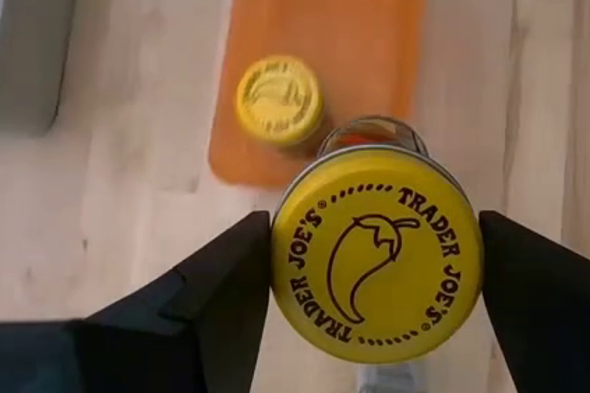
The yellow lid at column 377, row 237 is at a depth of 9.5 cm.
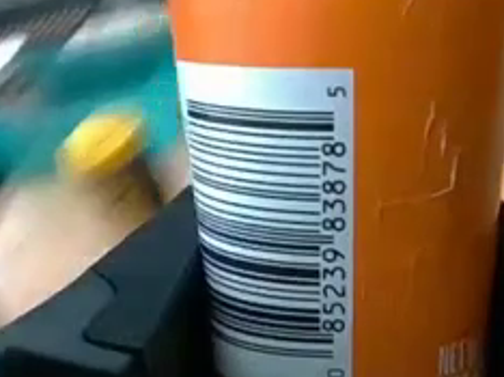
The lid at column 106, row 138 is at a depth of 41.5 cm.
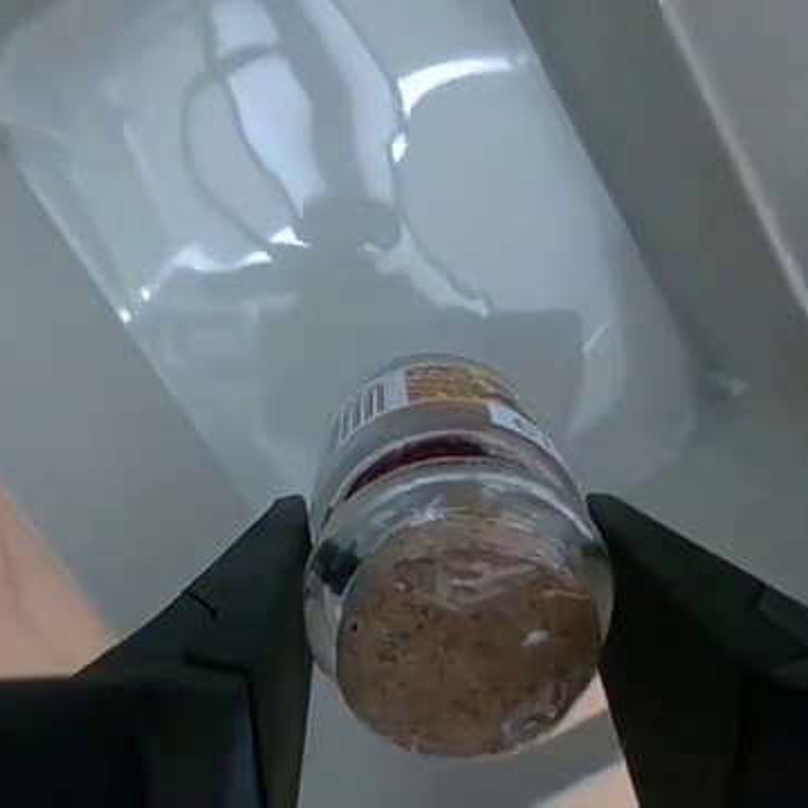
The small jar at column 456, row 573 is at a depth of 7.7 cm.
